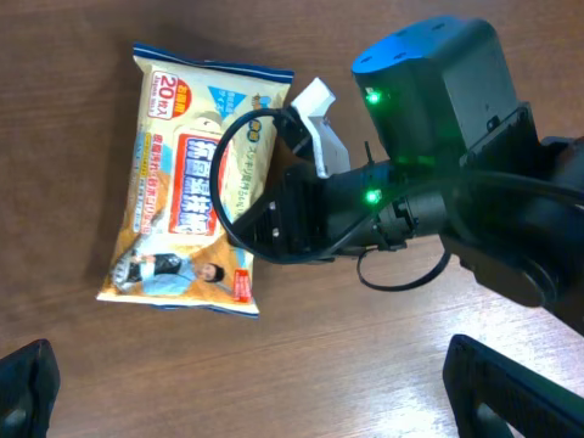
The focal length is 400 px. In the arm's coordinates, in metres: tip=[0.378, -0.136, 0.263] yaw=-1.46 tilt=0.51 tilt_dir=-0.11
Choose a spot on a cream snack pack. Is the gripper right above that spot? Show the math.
Cream snack pack: at (178, 268)
Going straight down, the gripper lands at: (218, 271)
Error right in the picture ≈ -0.033 m
Error up in the picture ≈ 0.003 m
Picture right, in the arm's axes = (cos(yaw), sin(yaw)) = (cos(-1.46), sin(-1.46)) = (0.111, -0.994)
Picture up, in the arm's axes = (-sin(yaw), cos(yaw)) = (0.994, 0.111)
Move = error right · picture right + error up · picture up = -0.033 · (0.111, -0.994) + 0.003 · (0.994, 0.111) = (-0.001, 0.033) m
Goal = tip + move = (0.378, -0.136) + (-0.001, 0.033) = (0.377, -0.103) m
Length of the move = √((-0.001)² + 0.033²) = 0.033 m
Lined up (within 0.02 m)? 0.033 ≥ 0.02, so no
